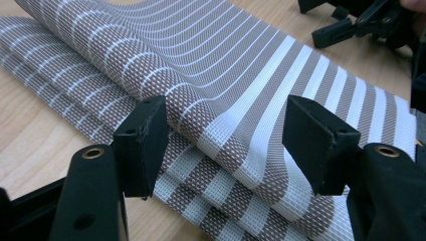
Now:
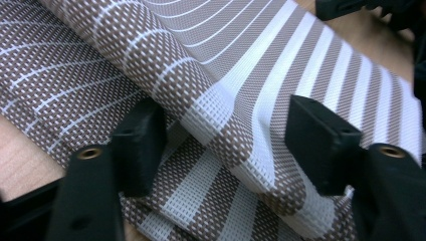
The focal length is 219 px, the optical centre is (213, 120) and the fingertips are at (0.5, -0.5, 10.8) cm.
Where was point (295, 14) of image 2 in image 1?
[293, 48]
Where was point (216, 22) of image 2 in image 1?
[225, 63]
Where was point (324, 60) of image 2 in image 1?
[319, 87]
